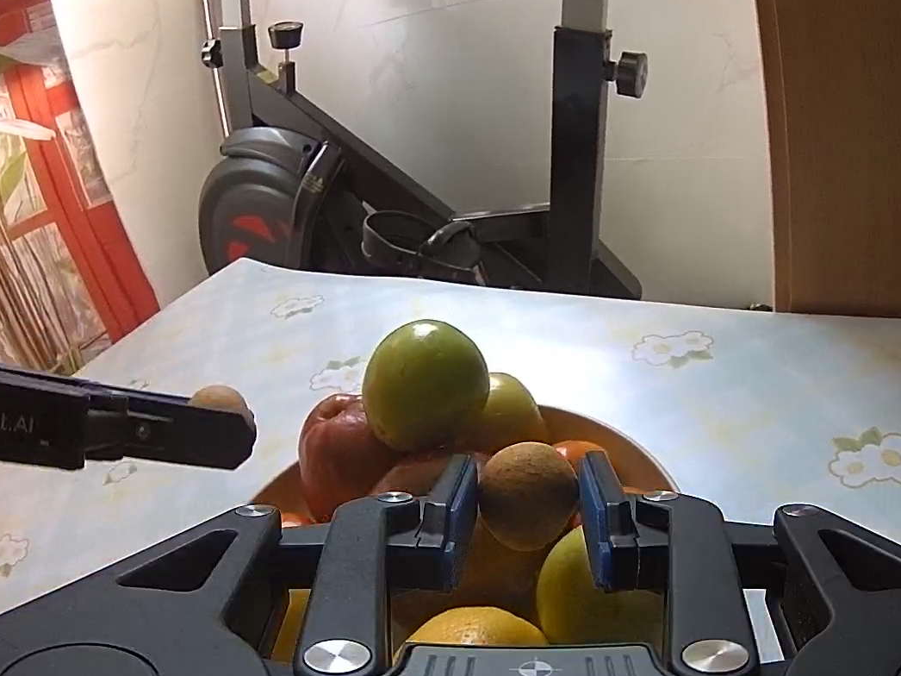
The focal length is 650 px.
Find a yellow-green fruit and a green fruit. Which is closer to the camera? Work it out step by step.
Yellow-green fruit: pixel (579, 611), depth ~ 16.0 cm
Green fruit: pixel (425, 385), depth ~ 21.7 cm
Depths: 16.0 < 21.7
Closer to the camera: yellow-green fruit
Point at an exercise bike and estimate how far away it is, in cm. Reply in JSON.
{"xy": [296, 190], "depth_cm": 95.3}
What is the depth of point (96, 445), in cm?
13.0
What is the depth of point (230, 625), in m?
0.062
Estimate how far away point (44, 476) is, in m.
0.345
